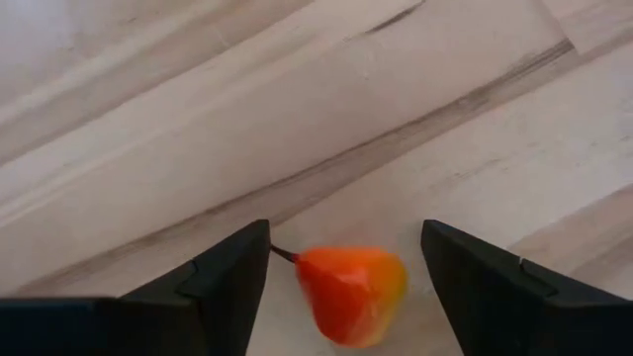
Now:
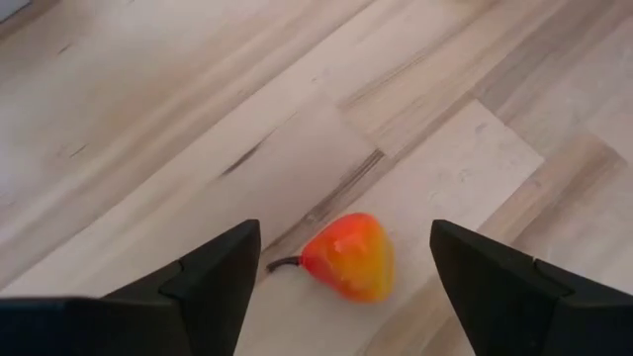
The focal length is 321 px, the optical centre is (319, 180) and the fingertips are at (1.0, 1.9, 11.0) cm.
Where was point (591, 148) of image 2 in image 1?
out of view
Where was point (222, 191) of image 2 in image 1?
[352, 58]
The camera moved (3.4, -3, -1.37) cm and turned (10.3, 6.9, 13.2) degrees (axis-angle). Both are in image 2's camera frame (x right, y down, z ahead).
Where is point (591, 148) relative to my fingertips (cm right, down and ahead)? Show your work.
In image 1: out of view, so can't triangulate
Depth ~ 13.8 cm
Right of the camera ~ 11.9 cm
Down from the camera ~ -1.4 cm
From the fingertips = (right, down, depth) - fingertips = (11.9, -1.4, 13.8) - (1.0, 1.9, 11.0) = (10.9, -3.3, 2.8) cm
Is that point where the fingertips would close? no
